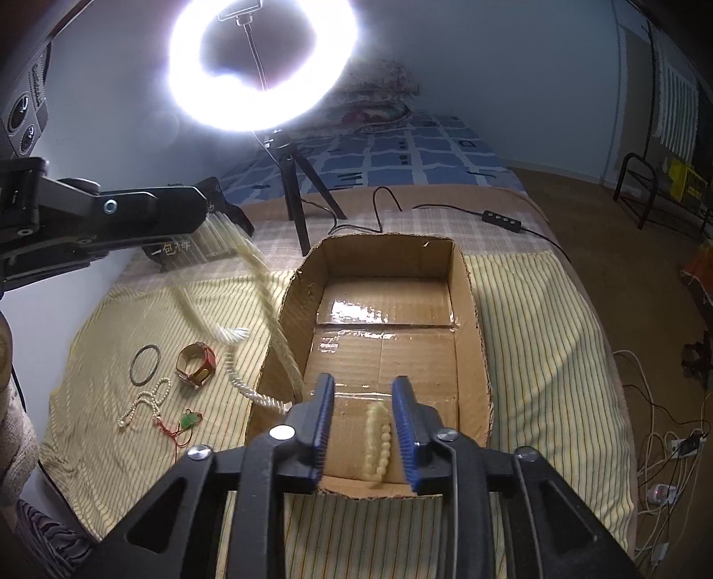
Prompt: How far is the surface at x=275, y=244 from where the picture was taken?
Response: 45.3 centimeters

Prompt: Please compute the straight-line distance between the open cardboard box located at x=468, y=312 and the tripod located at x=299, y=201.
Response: 30.0 centimeters

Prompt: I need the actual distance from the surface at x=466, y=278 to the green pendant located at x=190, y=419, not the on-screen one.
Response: 33.5 centimeters

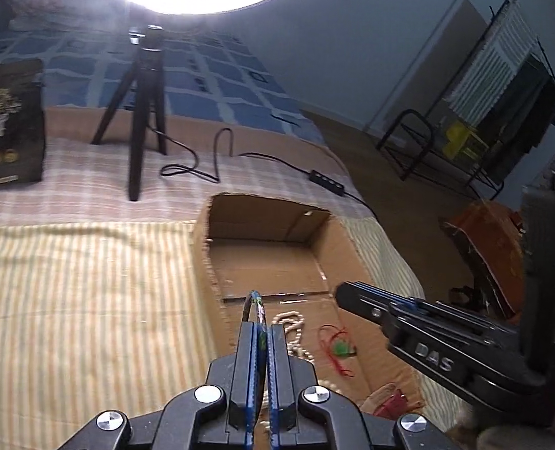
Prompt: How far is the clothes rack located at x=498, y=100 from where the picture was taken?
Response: 172.3 centimeters

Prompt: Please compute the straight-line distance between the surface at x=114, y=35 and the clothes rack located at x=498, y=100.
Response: 232.3 centimeters

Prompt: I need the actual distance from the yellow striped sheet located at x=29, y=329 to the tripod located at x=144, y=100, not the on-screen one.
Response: 25.9 centimeters

